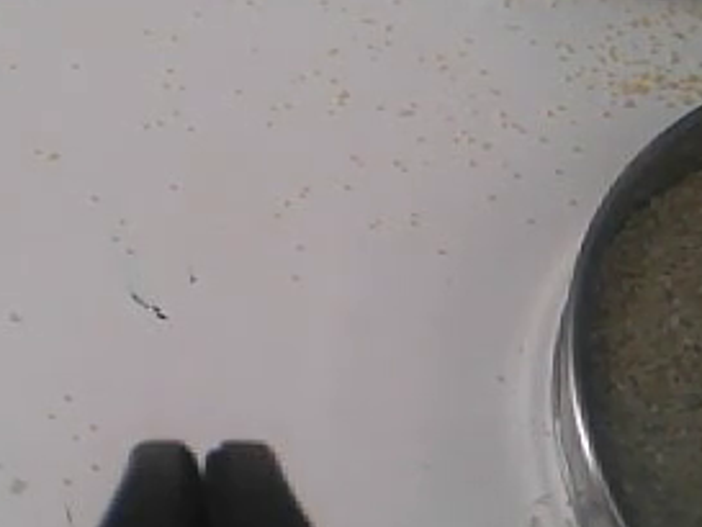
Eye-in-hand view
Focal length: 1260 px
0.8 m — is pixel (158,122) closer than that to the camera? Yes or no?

yes

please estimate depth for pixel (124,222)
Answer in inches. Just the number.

16.1

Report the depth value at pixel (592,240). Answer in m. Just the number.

0.368

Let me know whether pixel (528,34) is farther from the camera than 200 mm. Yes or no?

yes

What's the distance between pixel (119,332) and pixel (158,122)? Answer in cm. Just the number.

7.9

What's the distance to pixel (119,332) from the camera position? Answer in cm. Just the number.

39.2

